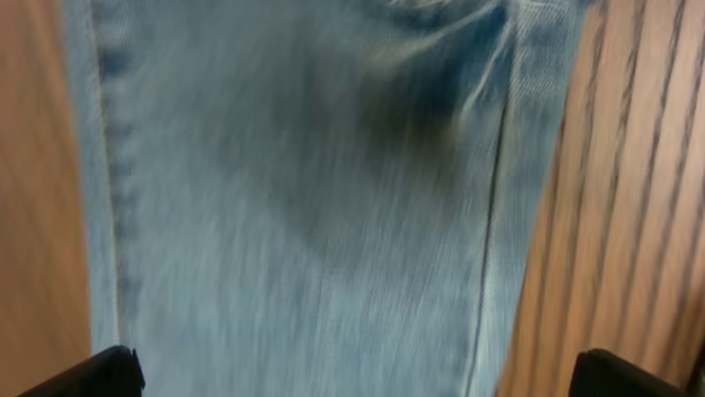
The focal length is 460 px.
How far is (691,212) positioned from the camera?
125 mm

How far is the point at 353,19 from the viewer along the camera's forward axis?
11.6cm

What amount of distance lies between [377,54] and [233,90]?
4.2 cm

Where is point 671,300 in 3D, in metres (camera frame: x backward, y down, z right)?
(-0.139, 0.031, 0.097)

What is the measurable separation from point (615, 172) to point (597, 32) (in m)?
0.038

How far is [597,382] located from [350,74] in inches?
3.52

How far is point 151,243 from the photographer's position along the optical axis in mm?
160

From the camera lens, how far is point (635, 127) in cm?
11.7

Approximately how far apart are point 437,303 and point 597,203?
0.190 ft

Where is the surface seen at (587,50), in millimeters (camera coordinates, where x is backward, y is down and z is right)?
(-111, -36, 56)

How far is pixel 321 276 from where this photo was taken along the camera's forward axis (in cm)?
15.6

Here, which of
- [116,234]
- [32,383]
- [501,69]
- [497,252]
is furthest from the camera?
[32,383]

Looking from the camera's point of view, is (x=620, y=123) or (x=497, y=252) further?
(x=497, y=252)

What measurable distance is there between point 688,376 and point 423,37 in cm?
14.2

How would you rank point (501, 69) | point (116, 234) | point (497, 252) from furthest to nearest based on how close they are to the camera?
point (116, 234) > point (497, 252) > point (501, 69)

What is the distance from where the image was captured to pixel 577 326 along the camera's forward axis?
14.9cm

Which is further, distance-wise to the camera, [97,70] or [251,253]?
[251,253]

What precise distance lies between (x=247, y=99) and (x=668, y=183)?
11.7 cm

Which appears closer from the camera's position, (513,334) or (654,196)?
(654,196)

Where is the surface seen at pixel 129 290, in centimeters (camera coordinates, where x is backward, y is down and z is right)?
(-17.3, 3.4, -8.4)

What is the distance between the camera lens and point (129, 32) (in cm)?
12.6

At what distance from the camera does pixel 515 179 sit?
0.129 meters

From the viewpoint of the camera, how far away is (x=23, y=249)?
0.563 ft
